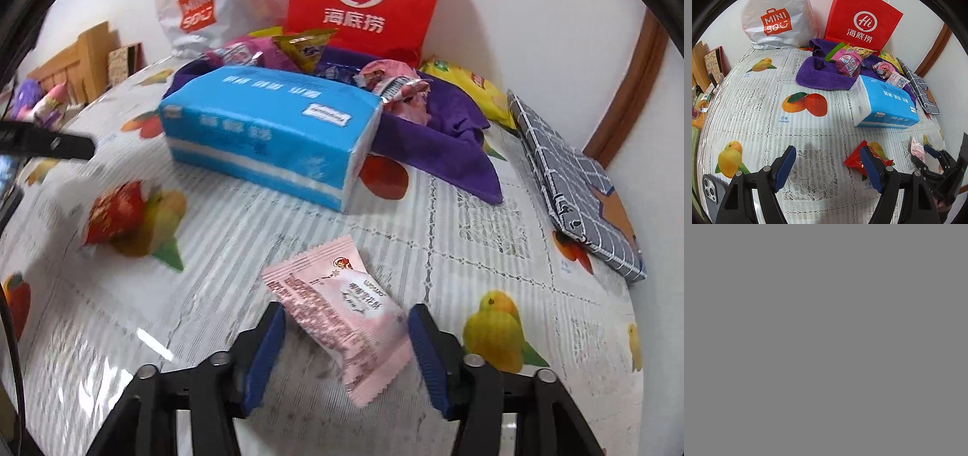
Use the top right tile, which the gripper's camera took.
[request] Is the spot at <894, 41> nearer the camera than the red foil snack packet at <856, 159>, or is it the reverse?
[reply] red foil snack packet at <856, 159>
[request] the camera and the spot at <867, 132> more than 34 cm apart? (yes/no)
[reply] no
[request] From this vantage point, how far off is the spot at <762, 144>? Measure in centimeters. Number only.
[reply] 13
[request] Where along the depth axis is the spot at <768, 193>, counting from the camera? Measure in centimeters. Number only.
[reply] 5
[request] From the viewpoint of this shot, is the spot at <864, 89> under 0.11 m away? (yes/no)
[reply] no
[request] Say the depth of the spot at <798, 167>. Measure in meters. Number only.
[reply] 0.13
